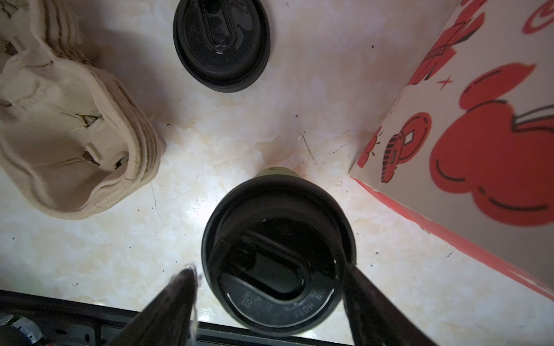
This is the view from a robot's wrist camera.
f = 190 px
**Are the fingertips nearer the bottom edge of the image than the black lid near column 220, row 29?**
yes

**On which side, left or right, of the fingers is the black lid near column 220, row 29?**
left

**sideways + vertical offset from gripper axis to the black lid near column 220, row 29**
left by 1.6 in and up by 4.3 in

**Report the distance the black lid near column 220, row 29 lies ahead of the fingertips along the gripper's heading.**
5.4 in

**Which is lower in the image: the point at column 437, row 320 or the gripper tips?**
the point at column 437, row 320

